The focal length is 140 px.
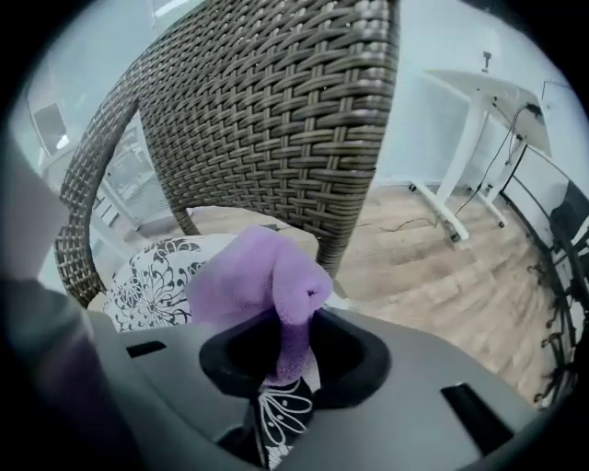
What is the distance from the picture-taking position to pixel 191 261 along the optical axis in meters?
0.154

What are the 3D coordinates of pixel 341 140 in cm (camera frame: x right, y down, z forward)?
(2.3, -4.9, 6.0)

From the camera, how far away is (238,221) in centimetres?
80.0

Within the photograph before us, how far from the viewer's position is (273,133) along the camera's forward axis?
0.076m

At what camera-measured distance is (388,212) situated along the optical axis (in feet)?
2.375

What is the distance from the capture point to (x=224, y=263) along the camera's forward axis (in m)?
0.119

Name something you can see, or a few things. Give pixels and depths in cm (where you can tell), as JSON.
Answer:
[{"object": "white desk", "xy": [479, 102]}, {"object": "cloth", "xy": [258, 276]}, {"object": "wicker backrest", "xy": [277, 109], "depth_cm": 6.5}]

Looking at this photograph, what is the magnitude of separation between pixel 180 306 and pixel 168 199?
15.0 cm

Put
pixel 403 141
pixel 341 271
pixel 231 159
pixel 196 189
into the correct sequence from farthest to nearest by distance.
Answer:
1. pixel 403 141
2. pixel 341 271
3. pixel 196 189
4. pixel 231 159

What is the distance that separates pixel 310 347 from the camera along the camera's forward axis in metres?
0.094

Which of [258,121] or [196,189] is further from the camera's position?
[196,189]

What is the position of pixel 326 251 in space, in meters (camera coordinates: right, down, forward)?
(0.024, 0.012, 0.110)

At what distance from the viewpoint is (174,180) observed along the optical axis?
137mm

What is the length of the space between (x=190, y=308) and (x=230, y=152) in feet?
0.522

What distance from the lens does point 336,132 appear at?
0.059 m

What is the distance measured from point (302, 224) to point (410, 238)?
75.7 cm

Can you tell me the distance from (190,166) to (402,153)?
113.5cm

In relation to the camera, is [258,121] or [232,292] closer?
[258,121]
